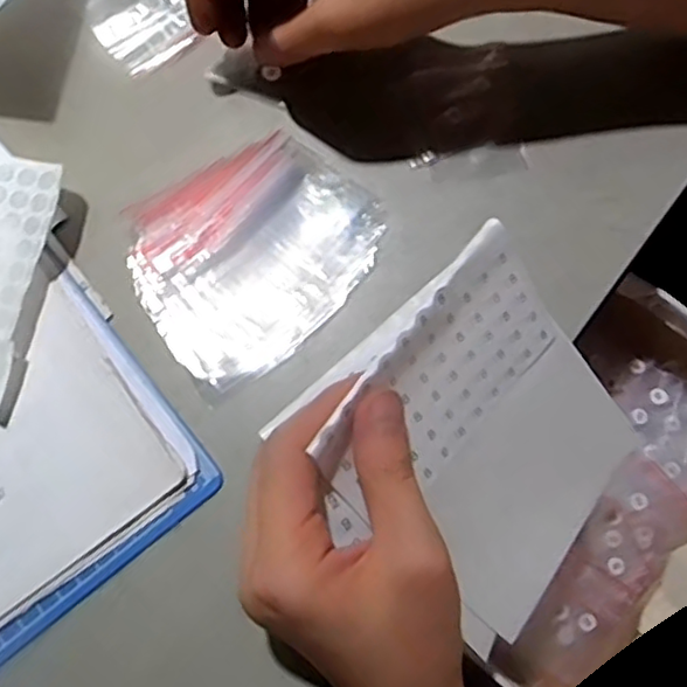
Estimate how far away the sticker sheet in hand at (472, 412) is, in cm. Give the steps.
Edges: (333, 543), (564, 334)
Actual size: about 14.1 cm
Apparent size = sqrt((564 - 333)^2 + (543 - 334)^2) = 312 px
Focal length: about 720 px
Depth = focal length * actual size / apparent size = 720 * 14.1 / 312 = 32.5 cm
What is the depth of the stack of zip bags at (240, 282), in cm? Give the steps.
Edges: (149, 319), (370, 193)
Actual size: about 12.4 cm
Apparent size = sqrt((370 - 149)^2 + (319 - 193)^2) = 254 px
Depth = focal length * actual size / apparent size = 720 * 12.4 / 254 = 35.1 cm
